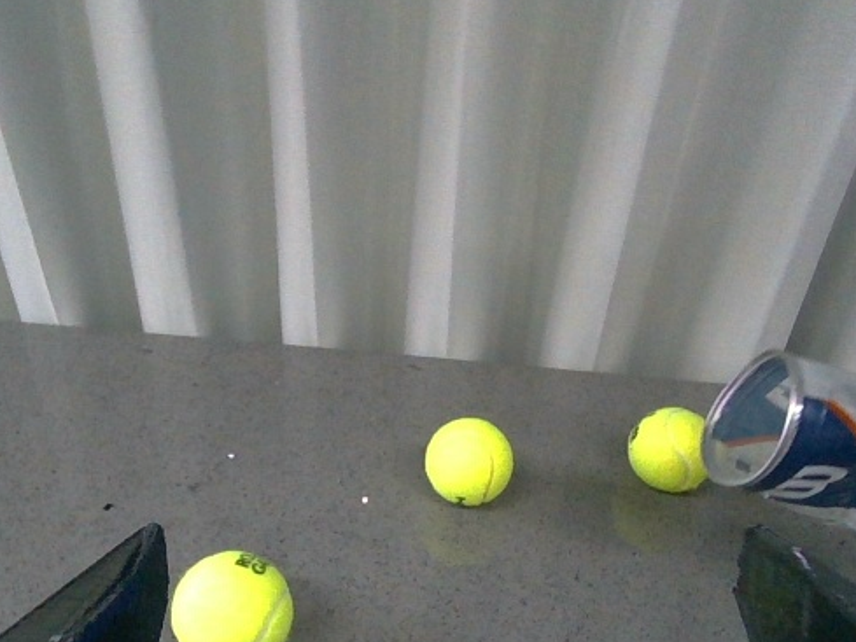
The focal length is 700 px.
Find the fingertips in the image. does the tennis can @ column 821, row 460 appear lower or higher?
In the image, the tennis can @ column 821, row 460 appears higher than the fingertips.

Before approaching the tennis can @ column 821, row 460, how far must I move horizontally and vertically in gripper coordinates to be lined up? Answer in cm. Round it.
Shift 20 cm to the right and 12 cm down.

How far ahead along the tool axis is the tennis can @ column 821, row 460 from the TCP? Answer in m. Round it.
Estimated 0.19 m.

